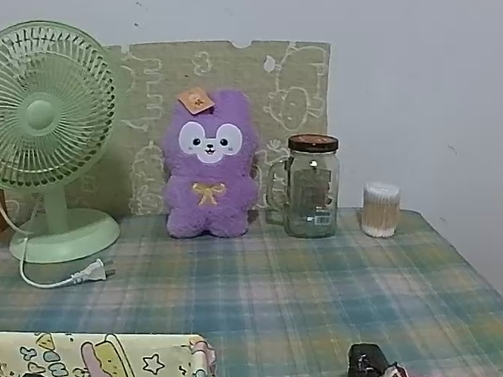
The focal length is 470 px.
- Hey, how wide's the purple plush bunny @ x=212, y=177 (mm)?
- Around 128 mm, I'd say.
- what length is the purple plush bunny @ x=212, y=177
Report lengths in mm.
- It's 191 mm long.
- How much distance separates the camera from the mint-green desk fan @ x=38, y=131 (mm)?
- It's roughly 500 mm from the lens.
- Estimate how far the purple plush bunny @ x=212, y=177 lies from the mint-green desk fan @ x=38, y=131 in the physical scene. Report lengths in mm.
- Roughly 254 mm.
